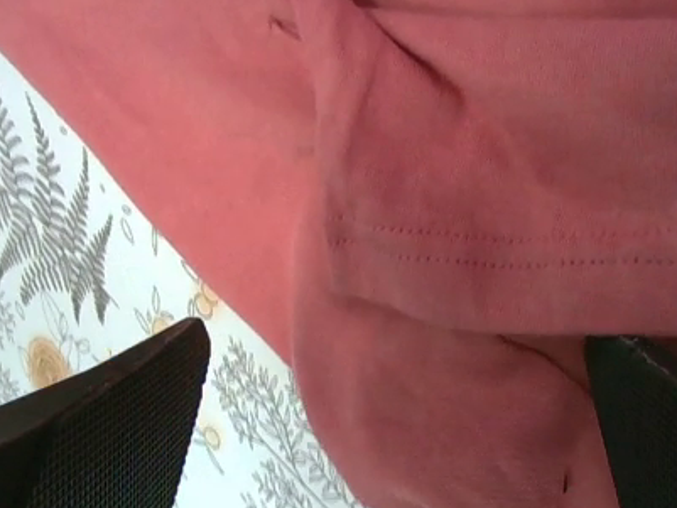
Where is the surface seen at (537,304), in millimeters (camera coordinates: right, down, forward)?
(45, 12, 147)

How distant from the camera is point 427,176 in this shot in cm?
15.9

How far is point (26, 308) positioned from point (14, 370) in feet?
0.139

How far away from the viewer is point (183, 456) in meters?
0.133

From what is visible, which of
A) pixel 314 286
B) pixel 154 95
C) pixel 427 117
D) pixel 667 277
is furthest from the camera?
pixel 154 95

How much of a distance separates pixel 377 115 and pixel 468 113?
0.023 meters

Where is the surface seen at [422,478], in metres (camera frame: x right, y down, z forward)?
(0.022, 0.057, 0.169)

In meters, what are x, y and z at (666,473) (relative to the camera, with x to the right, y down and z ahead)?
(0.052, 0.035, 0.100)

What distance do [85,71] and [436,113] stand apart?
0.150m

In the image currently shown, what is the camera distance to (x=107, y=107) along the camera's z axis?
24.4 centimetres

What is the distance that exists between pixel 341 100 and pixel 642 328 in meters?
0.089

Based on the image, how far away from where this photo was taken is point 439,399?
16.4 cm

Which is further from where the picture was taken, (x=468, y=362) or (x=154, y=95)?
(x=154, y=95)

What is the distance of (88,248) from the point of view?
0.278 m

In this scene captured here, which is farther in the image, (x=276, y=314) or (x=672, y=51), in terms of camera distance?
(x=276, y=314)

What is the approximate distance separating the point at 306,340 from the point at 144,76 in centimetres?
10.8

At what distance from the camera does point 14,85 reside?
0.946 feet

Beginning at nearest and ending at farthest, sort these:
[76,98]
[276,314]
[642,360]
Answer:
[642,360], [276,314], [76,98]

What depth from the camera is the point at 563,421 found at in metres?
0.154

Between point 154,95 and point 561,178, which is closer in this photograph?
point 561,178

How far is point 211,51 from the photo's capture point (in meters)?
0.206

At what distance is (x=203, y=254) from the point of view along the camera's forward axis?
0.220m

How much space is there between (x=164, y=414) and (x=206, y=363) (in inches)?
0.99
